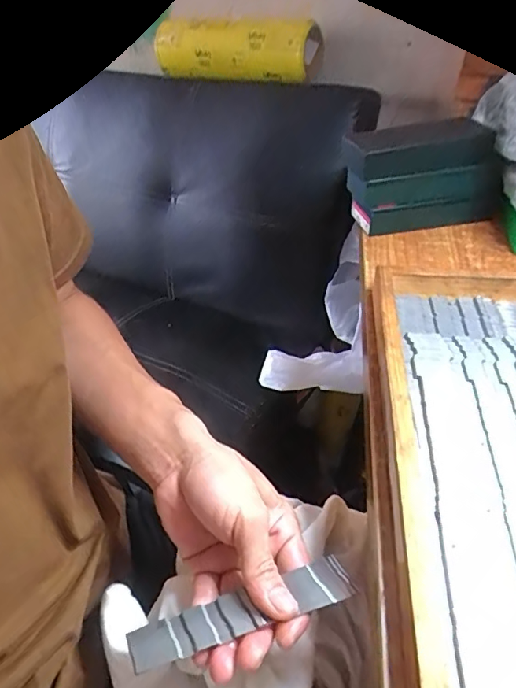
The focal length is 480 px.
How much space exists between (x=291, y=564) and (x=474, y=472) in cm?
13.1

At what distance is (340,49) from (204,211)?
1.388ft

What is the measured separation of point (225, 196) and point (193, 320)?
0.886 feet

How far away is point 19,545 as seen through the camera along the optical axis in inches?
12.30

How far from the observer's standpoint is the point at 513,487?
0.286m

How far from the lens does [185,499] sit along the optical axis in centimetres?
32.8

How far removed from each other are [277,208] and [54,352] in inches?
28.73

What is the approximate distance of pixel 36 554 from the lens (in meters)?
0.324

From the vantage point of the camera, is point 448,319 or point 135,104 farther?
point 135,104

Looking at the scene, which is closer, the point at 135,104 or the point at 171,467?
the point at 171,467

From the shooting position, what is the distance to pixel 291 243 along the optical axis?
0.976m

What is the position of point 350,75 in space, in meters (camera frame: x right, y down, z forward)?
(0.179, -0.521, 0.931)

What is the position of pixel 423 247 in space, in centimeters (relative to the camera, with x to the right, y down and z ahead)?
(17.9, -10.4, 51.7)

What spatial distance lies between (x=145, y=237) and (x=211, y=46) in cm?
40.0

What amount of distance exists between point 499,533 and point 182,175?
0.916 meters

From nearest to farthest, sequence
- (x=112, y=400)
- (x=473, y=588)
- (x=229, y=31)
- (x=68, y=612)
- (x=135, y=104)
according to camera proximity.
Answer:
(x=473, y=588) → (x=68, y=612) → (x=112, y=400) → (x=229, y=31) → (x=135, y=104)

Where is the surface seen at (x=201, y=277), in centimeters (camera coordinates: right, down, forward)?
(-12.4, -14.6, 105.5)

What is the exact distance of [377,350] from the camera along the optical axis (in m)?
0.383

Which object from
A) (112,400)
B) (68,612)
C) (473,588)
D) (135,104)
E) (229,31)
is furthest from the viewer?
(135,104)

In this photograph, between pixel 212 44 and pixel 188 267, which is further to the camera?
pixel 188 267

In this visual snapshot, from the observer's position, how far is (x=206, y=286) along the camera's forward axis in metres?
1.059

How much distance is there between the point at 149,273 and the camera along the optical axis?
1.094 m

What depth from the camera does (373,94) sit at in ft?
2.736
